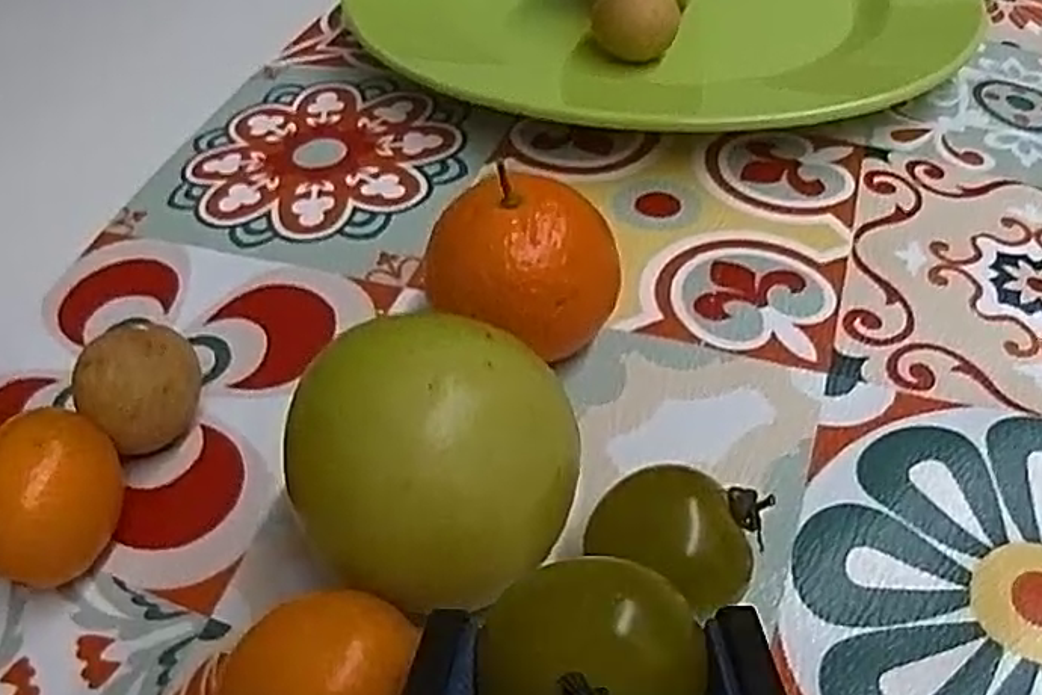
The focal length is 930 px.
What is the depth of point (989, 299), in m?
0.212
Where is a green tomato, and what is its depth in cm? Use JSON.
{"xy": [594, 664], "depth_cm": 10.8}
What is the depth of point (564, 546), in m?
0.168
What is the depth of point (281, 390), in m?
0.196
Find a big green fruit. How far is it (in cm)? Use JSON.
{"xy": [431, 463], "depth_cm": 13.3}
